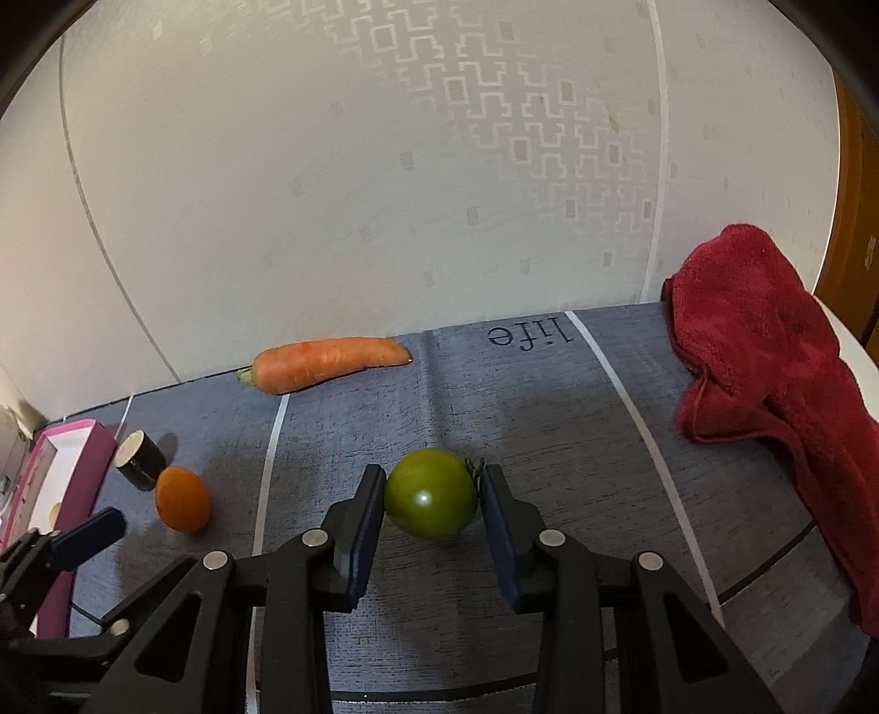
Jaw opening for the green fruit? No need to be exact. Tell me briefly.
The green fruit: about 31 millimeters.
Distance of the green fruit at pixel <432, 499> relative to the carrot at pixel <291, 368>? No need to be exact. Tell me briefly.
It's about 128 millimeters.
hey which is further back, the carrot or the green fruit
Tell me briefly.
The carrot, by depth.
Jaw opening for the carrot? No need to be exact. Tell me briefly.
Something like 24 millimeters.
